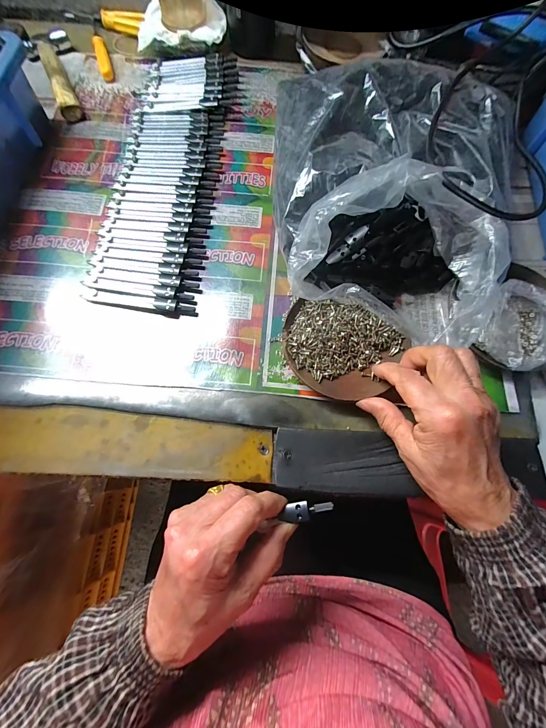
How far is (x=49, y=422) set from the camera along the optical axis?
26.8 centimetres

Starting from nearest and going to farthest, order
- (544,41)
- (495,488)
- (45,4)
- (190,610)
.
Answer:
1. (190,610)
2. (495,488)
3. (544,41)
4. (45,4)

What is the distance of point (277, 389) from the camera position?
0.925 feet

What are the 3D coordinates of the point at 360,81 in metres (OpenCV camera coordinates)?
(0.086, -0.280, 0.302)

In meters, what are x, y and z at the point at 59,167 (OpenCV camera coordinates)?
(-0.251, -0.231, 0.358)

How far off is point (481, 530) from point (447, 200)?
0.268 m

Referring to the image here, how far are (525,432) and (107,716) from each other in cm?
36.9

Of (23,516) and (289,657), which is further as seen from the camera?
(23,516)

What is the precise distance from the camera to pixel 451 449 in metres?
0.200

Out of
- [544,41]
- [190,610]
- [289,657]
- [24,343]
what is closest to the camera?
[190,610]

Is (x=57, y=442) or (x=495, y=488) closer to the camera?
(x=495, y=488)

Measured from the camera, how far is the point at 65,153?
363mm

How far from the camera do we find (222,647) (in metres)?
0.274

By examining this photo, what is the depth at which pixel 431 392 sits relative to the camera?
0.706 ft

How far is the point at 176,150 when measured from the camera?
14.25 inches

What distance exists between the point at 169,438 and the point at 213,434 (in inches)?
1.49

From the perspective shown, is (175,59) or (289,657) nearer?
(289,657)

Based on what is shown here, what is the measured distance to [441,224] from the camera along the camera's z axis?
0.963ft

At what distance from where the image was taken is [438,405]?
20.5 cm

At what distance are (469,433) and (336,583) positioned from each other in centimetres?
25.6

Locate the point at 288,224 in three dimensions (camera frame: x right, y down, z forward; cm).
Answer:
(1.5, -13.2, 28.7)

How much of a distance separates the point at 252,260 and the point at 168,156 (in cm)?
17.3

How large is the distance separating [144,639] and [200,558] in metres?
0.072
